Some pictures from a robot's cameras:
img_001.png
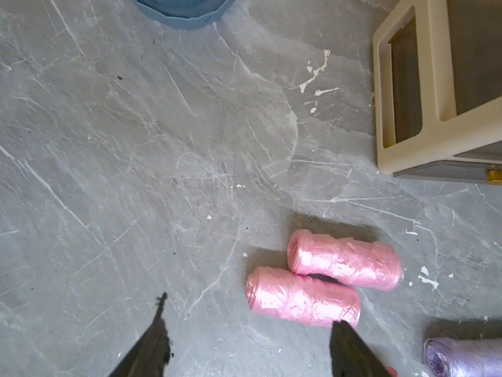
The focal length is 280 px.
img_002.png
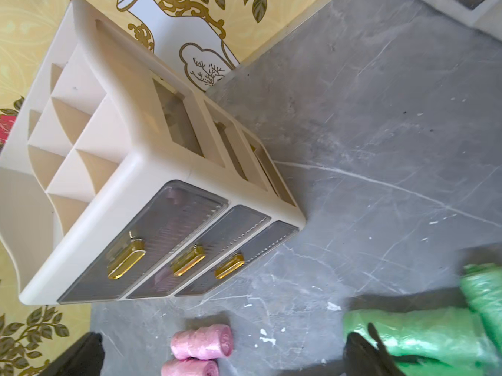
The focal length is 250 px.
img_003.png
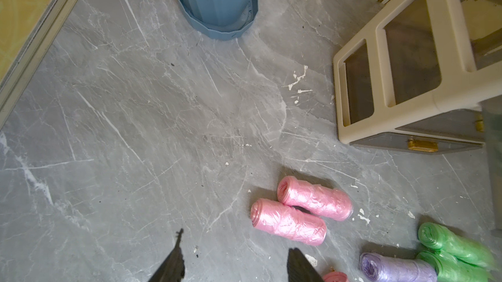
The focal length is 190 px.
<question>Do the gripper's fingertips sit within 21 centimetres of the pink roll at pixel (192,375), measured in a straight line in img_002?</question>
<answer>No</answer>
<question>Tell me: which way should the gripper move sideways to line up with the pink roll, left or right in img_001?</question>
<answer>Right</answer>
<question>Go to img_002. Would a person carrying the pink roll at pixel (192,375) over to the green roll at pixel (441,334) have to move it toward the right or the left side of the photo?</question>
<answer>Right</answer>
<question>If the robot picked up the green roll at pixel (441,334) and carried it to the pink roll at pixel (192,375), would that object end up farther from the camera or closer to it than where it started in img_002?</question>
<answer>Farther</answer>
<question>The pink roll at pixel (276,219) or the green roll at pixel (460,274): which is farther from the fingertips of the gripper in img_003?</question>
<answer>The green roll</answer>
